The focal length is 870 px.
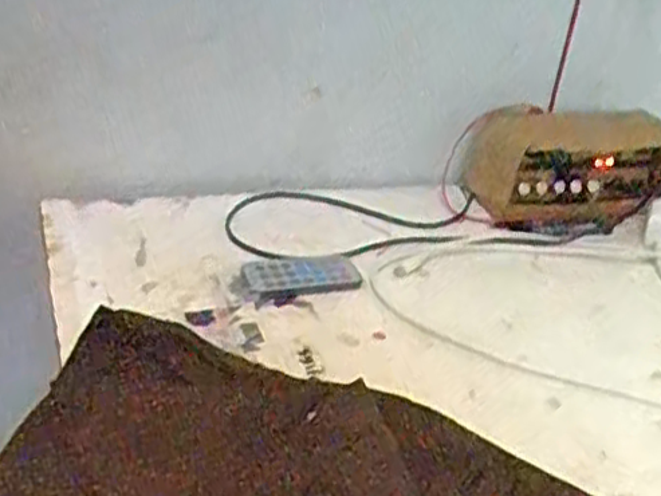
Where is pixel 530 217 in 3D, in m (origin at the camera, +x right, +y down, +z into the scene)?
(0.173, -0.026, 0.746)

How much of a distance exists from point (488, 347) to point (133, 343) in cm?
24.3

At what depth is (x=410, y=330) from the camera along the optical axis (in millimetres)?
600

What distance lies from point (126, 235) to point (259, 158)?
163 mm

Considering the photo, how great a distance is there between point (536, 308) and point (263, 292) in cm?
20.3

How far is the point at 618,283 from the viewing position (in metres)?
0.680

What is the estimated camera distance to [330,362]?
56.2 centimetres

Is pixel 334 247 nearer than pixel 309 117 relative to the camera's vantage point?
Yes

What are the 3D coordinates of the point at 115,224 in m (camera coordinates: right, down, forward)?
(-0.160, -0.018, 0.654)

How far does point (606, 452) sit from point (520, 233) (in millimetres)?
252

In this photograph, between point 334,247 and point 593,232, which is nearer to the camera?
point 334,247

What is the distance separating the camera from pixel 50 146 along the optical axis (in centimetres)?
57.3

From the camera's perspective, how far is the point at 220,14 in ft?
1.948

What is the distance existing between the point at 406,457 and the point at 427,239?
0.264 meters

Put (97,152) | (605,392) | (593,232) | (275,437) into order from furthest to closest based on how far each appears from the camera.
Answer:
(593,232), (97,152), (605,392), (275,437)

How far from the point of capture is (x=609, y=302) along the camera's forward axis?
657 mm

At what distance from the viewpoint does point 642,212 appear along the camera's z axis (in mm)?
760

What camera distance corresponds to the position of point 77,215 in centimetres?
65.0

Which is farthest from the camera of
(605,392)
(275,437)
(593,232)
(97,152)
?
(593,232)

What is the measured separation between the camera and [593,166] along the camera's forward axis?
0.772 meters

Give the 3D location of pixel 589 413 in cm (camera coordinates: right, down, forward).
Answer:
(16.6, 10.6, 55.1)

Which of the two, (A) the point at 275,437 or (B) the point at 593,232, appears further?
(B) the point at 593,232

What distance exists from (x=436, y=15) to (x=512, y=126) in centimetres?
11.9
